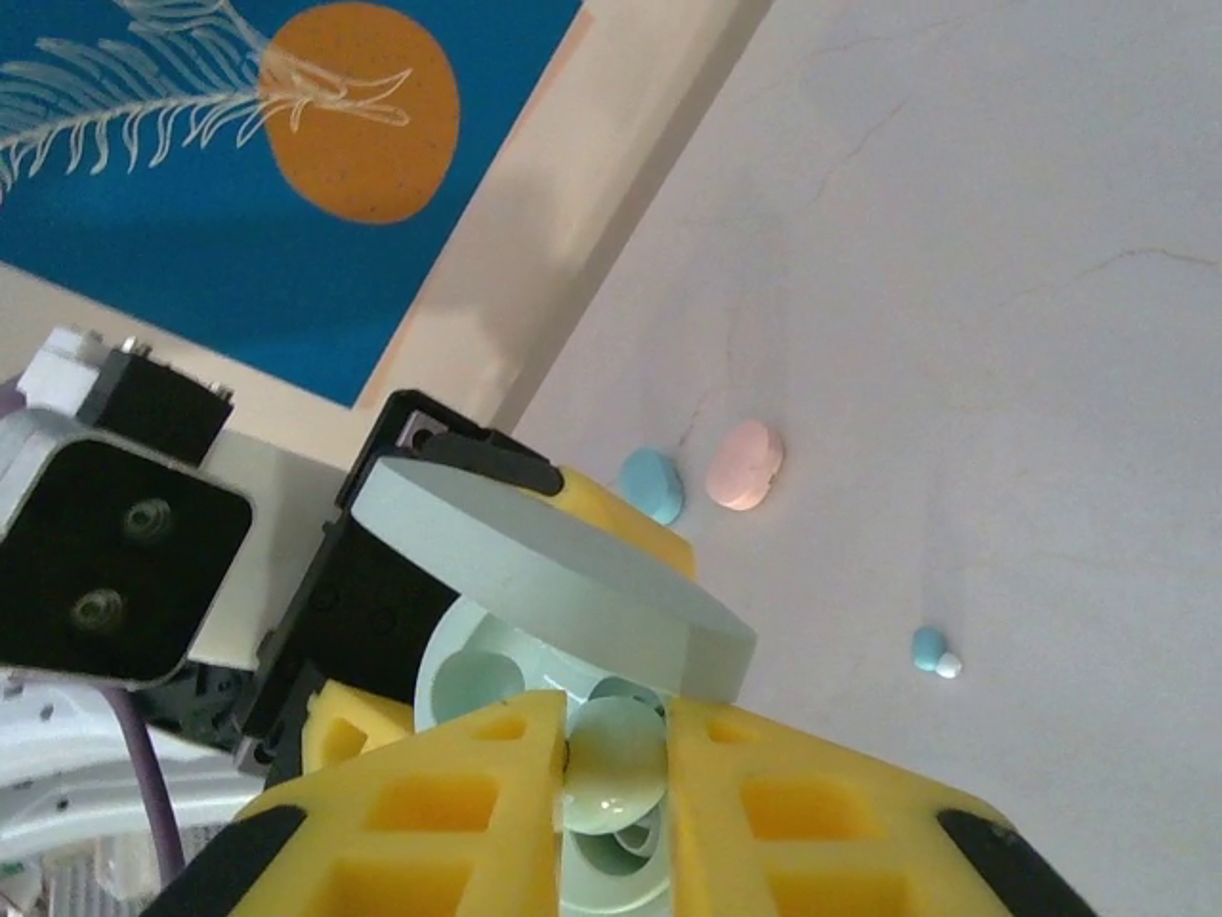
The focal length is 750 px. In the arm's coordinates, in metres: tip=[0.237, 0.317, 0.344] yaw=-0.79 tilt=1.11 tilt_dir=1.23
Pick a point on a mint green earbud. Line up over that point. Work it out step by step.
Mint green earbud: pixel (627, 757)
Going straight down, the gripper lands at: (618, 727)
Error right in the picture ≈ 0.002 m
Error up in the picture ≈ -0.004 m
Picture right, in the arm's axes = (cos(yaw), sin(yaw)) = (cos(-0.79), sin(-0.79)) = (0.704, -0.710)
Picture up, in the arm's axes = (-sin(yaw), cos(yaw)) = (0.710, 0.704)
Move = error right × picture right + error up × picture up = 0.002 × (0.704, -0.710) + (-0.004) × (0.710, 0.704) = (-0.001, -0.004) m
Target = tip + move = (0.237, 0.317) + (-0.001, -0.004) = (0.236, 0.313) m
Length of the move = √((-0.001)² + (-0.004)²) = 0.004 m
Lined up before the move (within 0.02 m)? 0.004 < 0.02, so yes
